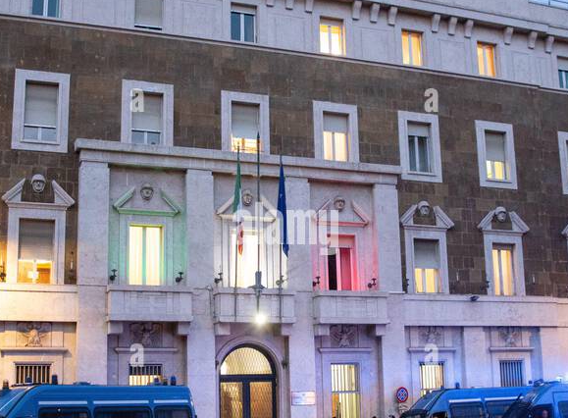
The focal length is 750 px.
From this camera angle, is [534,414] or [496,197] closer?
[534,414]

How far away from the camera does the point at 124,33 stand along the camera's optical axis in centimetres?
2698

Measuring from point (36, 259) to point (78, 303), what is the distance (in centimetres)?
205

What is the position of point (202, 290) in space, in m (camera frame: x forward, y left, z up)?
(25.09, 2.73, -2.77)

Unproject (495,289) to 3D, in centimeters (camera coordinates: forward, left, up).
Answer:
(2965, -843, -324)

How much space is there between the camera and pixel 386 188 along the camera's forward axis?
28.5 meters

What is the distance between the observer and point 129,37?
2702 centimetres

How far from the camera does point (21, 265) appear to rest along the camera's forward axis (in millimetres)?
23999

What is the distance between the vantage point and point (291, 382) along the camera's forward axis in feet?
83.6

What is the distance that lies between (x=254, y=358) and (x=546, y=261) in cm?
1299

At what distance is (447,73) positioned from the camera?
31.2m

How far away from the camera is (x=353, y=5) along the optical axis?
99.9 feet

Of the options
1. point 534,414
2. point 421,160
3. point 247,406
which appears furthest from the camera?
point 421,160

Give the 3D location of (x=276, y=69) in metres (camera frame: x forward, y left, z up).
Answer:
(28.68, 0.28, 5.19)

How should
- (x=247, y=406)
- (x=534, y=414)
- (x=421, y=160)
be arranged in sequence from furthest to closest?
1. (x=421, y=160)
2. (x=247, y=406)
3. (x=534, y=414)

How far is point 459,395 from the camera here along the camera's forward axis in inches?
946

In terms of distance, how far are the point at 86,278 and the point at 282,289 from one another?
257 inches

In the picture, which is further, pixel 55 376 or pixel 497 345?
pixel 497 345

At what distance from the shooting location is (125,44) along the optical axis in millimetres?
26918

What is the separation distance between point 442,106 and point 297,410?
13653mm

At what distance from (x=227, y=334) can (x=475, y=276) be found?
33.7 ft

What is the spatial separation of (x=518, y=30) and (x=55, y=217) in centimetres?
2102
